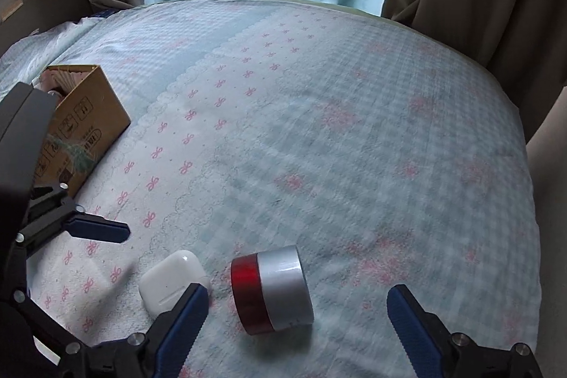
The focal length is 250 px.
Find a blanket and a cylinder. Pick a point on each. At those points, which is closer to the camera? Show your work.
Blanket: pixel (336, 126), depth ≈ 23.8 cm
Cylinder: pixel (272, 288), depth ≈ 13.2 cm
Depths: 13.2 < 23.8
Answer: cylinder
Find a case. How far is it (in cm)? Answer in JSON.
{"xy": [172, 280], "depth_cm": 16.1}
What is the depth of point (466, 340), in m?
0.066
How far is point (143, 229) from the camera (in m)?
0.194
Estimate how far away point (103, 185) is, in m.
0.214
